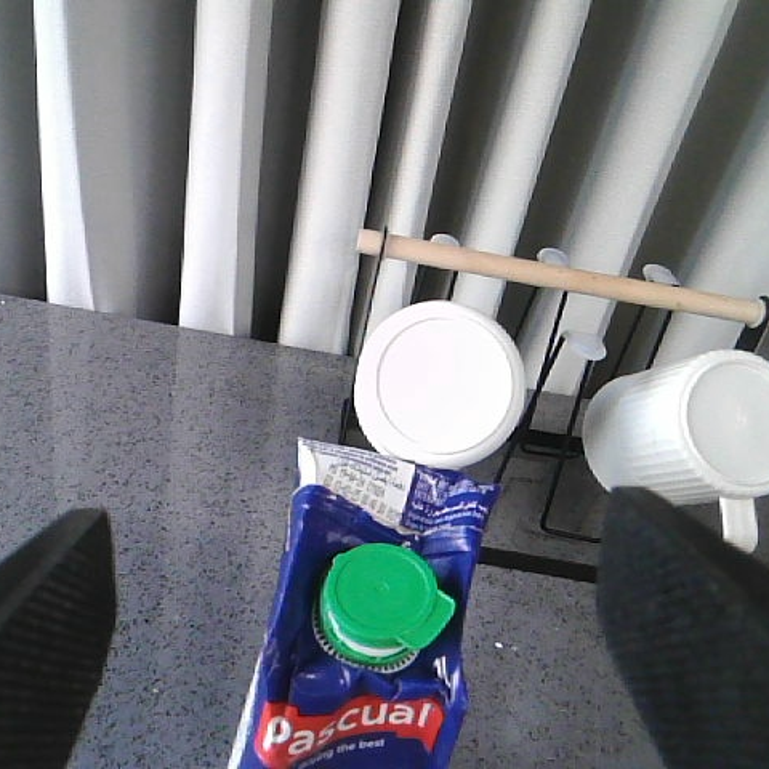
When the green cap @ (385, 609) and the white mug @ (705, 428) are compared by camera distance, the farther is the white mug.
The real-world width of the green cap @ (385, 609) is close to 3.4 cm.
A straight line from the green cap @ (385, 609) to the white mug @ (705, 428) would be 24.9 cm long.
